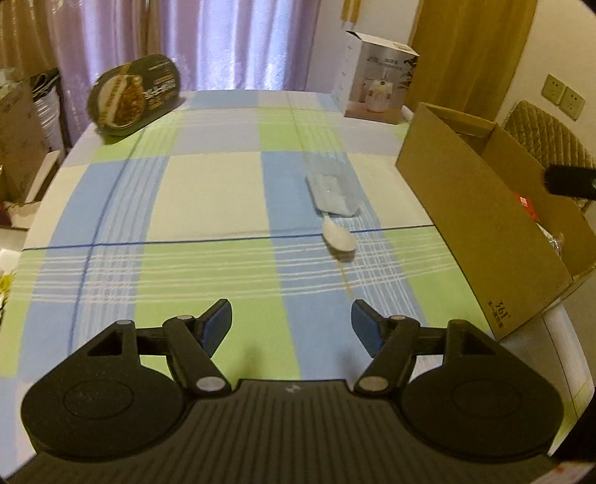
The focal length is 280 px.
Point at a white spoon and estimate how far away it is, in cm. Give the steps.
Position in the image: (339, 236)
Edge pixels: (322, 226), (354, 250)
Span in pixels = √((354 - 322)² + (250 - 226)²) = 40 px
Physical span ≈ 4.8 cm
Depth = focal length × physical span / span in pixels = 280 × 4.8 / 40 = 33.6 cm
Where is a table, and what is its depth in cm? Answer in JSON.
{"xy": [209, 197], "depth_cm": 34.2}
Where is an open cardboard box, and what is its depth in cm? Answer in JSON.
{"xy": [481, 231], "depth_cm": 27.8}
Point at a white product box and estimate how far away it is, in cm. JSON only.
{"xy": [376, 88], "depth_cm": 50.2}
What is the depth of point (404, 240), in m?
0.340
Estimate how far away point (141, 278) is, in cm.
25.4
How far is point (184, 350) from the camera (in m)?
0.074
